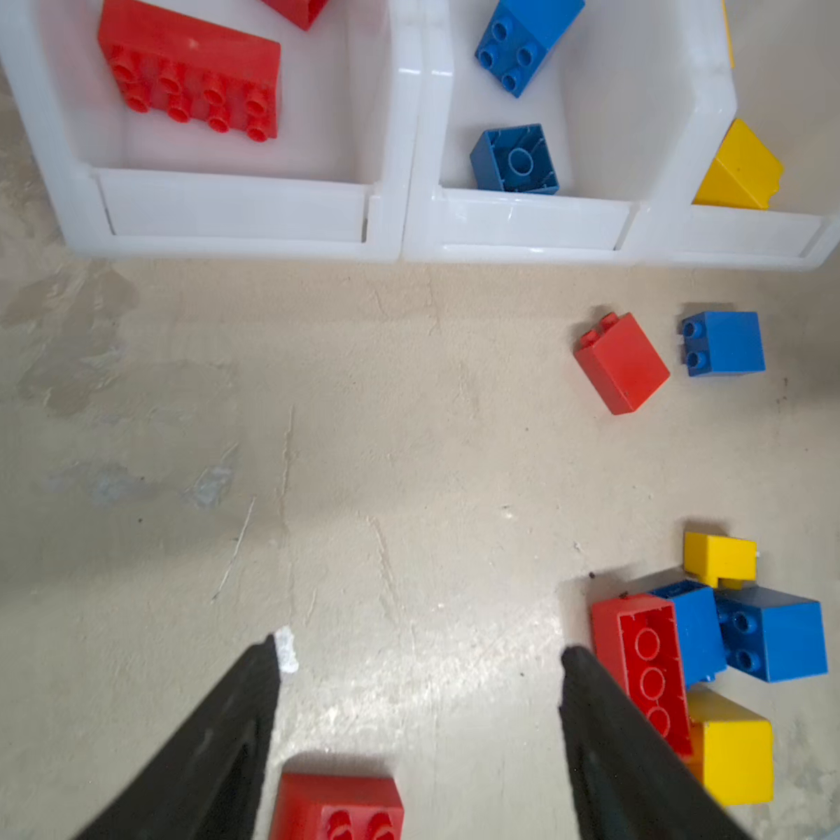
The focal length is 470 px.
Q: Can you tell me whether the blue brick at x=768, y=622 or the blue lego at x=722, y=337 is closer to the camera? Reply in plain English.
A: Should be the blue brick.
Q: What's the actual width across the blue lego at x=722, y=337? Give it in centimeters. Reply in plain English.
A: Roughly 4.3 cm.
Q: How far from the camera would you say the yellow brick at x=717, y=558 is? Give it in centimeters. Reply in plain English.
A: Close to 24.0 cm.
